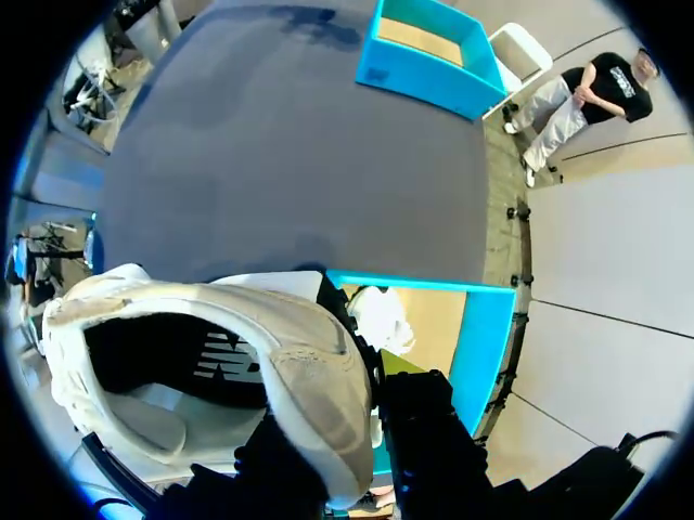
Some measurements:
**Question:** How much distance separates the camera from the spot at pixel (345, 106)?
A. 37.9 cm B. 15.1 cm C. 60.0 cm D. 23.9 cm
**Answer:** A.

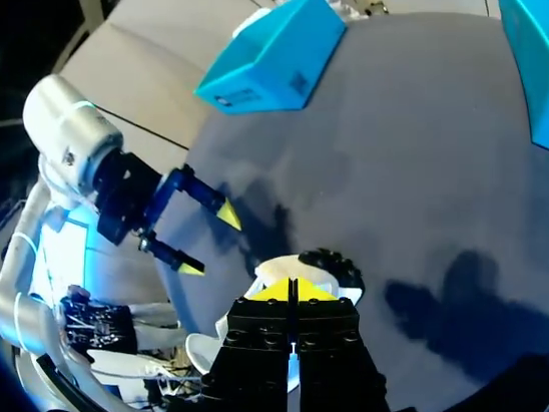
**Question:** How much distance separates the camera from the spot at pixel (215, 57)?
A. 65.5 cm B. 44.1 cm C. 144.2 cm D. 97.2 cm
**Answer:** C.

